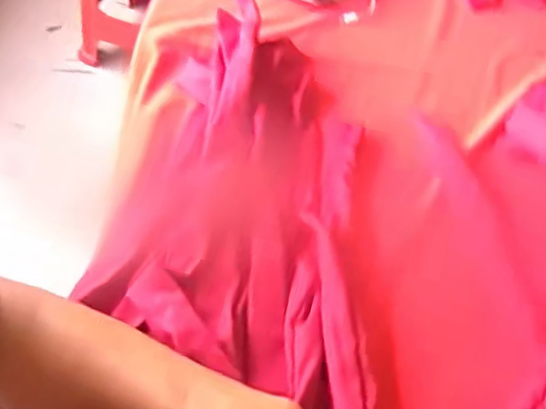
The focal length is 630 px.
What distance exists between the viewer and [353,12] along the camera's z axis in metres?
0.732

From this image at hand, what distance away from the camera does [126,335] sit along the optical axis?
386 millimetres

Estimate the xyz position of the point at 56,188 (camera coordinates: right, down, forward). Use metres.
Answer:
(-0.591, -0.051, 1.821)

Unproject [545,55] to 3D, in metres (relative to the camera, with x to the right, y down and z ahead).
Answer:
(0.325, -0.178, 0.717)

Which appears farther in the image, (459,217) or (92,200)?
(92,200)

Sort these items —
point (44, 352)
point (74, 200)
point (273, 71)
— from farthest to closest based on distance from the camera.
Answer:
1. point (74, 200)
2. point (273, 71)
3. point (44, 352)

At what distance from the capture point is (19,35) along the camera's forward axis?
2.012 m

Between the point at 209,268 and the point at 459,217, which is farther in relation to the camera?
the point at 459,217

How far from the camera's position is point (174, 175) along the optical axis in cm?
55.4

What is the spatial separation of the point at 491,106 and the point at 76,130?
4.762 feet

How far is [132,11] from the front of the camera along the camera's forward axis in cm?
217.3

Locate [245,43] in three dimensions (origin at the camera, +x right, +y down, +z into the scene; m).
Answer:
(-0.026, -0.162, 0.629)

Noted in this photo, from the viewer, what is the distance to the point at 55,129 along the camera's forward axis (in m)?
1.867

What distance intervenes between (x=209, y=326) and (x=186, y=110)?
245mm

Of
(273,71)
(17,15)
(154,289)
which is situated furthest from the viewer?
(17,15)

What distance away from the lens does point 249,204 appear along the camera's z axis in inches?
20.22

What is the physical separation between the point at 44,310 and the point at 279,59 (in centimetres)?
35.5

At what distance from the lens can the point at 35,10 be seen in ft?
6.863

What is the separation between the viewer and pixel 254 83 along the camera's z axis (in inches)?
23.47

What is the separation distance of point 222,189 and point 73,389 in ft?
0.673

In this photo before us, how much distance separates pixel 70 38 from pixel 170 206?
1.640 metres

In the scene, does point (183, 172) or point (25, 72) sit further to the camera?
point (25, 72)

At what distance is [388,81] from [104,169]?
1.325 m
